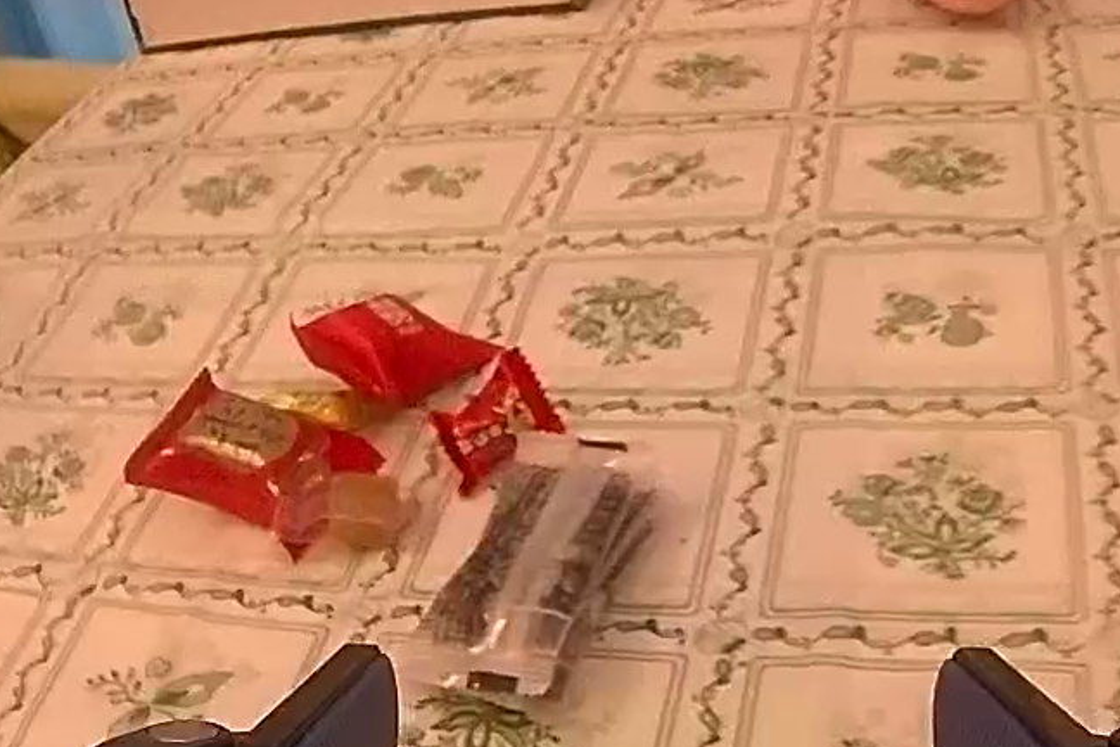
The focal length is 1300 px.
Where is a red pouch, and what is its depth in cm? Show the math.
Pixel: (510, 403)
Opposite edges: (445, 450), (540, 385)
Apparent size = √((540 - 445)² + (450 - 385)²) = 115 px
Actual size ≈ 3.5 cm
Distance from the camera = focal length · actual size / apparent size = 1300 · 3.5 / 115 = 39.6 cm
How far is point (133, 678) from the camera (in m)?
0.34
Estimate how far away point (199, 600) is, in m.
0.36
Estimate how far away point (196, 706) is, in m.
0.33
